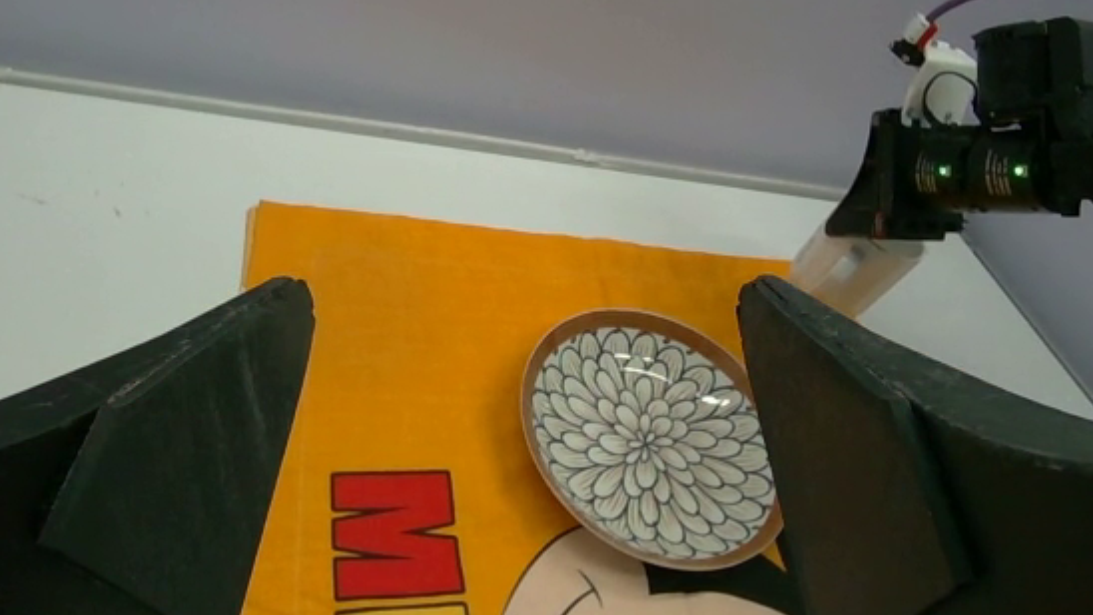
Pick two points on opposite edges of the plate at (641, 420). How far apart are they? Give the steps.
True span ~ 19.3 cm
Edge pixels: (611, 310), (678, 567)
Apparent span = sqrt((678 - 611)**2 + (567 - 310)**2) = 266 px
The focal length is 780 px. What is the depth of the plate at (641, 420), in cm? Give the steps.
Depth = focal length * true span / apparent span = 780 * 19.3 / 266 = 56.6 cm
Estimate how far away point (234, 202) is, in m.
0.612
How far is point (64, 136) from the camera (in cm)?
60.5
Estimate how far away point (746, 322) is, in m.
0.148
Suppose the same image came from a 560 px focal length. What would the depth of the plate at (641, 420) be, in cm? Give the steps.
Depth = focal length * true span / apparent span = 560 * 19.3 / 266 = 40.6 cm
